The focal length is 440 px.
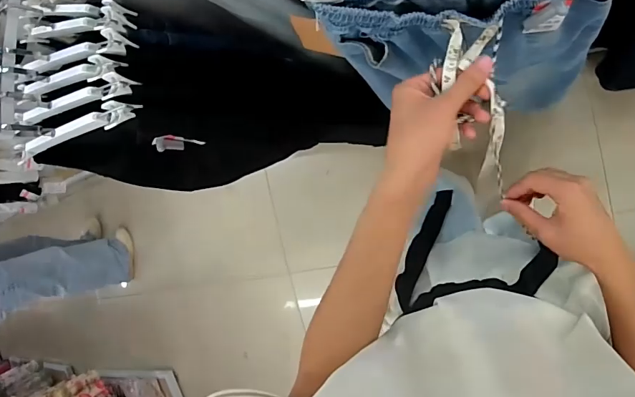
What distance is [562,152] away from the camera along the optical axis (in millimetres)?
1358

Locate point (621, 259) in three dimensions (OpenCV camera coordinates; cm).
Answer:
(28.3, 6.1, 33.8)

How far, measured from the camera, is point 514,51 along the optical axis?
1.711ft

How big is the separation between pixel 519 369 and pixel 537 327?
7.3cm

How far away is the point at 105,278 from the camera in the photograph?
2.124 m

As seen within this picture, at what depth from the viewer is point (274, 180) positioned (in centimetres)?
170.2

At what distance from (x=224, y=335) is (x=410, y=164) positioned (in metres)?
1.747

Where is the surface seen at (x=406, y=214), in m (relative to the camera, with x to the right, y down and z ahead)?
(0.081, 0.015, 0.394)

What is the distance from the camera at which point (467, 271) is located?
0.486m

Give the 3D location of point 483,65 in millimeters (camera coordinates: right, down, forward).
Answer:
(149, -124, 370)

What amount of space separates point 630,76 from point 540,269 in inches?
34.61

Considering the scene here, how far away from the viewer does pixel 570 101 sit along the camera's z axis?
50.56 inches

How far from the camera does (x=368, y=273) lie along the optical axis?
396 mm

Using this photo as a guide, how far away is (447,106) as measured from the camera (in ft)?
1.227

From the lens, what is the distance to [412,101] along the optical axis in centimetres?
38.3
